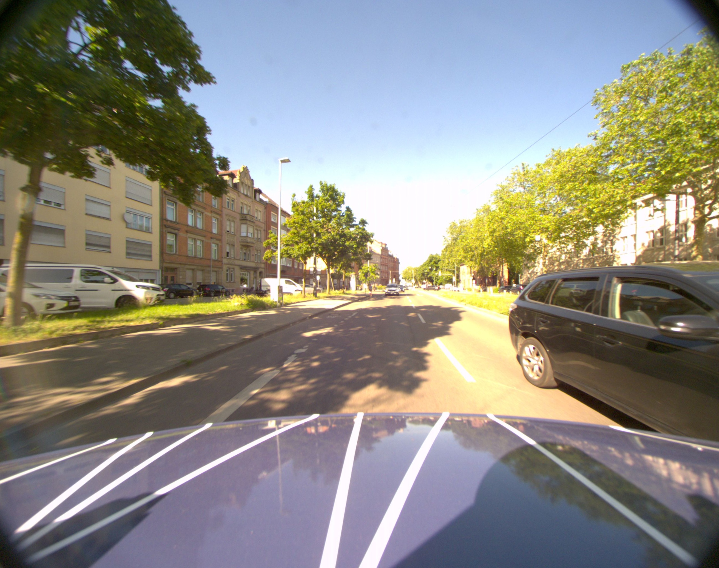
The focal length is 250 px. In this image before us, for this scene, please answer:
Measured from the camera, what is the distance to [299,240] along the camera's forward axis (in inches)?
781

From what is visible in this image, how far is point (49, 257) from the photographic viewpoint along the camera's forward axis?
1758cm

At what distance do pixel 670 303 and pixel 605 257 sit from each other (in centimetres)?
4567

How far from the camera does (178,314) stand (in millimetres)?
10042

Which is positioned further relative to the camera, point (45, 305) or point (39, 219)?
point (39, 219)

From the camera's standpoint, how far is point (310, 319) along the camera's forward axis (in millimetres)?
11862

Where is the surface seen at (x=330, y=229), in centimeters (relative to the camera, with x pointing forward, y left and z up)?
(2190, 265, 496)

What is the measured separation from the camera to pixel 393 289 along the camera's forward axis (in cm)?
3472

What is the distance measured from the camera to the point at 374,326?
421 inches

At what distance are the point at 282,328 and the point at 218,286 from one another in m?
24.1

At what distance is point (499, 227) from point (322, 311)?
30379 millimetres

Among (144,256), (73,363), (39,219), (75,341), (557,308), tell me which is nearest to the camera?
(557,308)

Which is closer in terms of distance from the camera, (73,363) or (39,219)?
(73,363)

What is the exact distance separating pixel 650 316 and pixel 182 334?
32.9 feet

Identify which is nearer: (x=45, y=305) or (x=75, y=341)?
(x=75, y=341)

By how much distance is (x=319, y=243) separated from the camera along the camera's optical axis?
18.8 m

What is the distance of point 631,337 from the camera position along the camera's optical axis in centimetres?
228

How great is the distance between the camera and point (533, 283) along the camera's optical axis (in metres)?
49.8

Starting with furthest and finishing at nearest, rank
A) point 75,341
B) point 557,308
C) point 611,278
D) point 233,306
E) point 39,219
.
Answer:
1. point 611,278
2. point 39,219
3. point 233,306
4. point 75,341
5. point 557,308

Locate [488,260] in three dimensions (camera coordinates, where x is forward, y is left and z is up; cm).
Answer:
(5459, -2765, 569)

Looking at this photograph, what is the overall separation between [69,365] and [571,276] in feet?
184

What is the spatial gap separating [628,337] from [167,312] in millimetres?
13255

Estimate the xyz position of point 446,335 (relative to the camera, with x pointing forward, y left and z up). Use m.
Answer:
(8.39, -2.83, -1.62)
